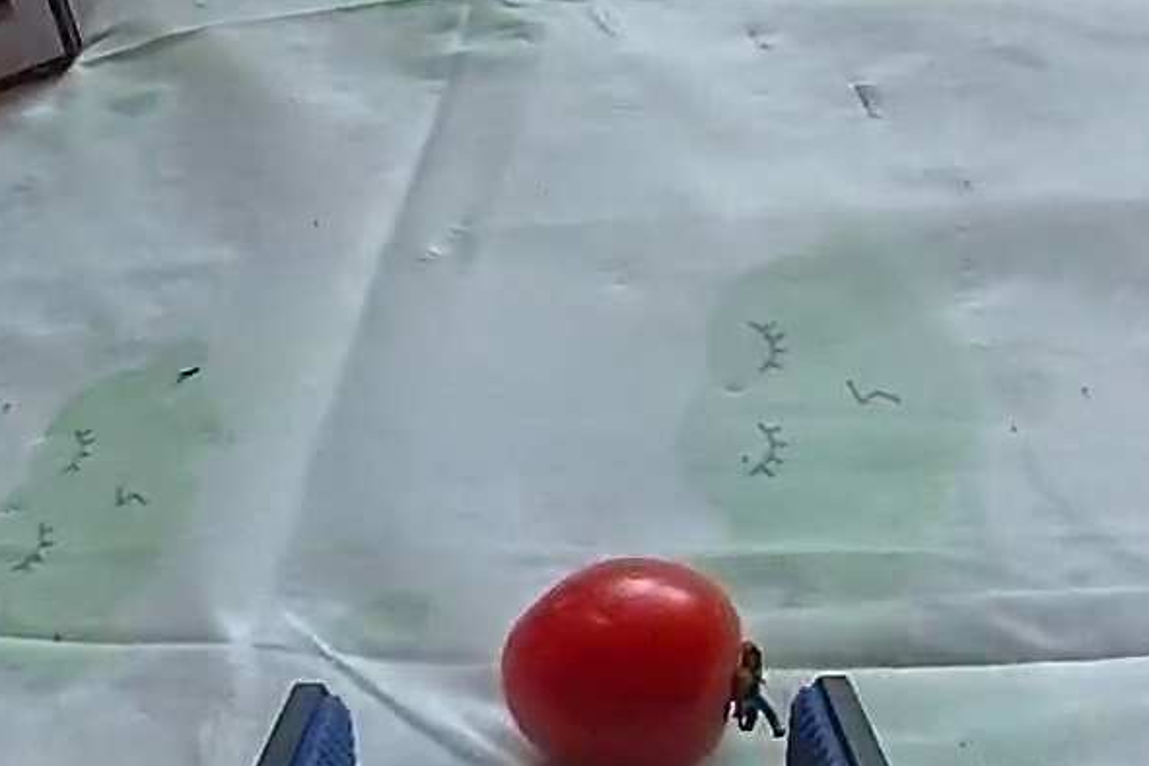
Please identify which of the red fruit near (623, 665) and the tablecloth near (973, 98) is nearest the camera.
the red fruit
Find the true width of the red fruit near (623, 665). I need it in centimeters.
2.9 centimeters
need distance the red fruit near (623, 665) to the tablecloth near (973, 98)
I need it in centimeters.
15.6 centimeters
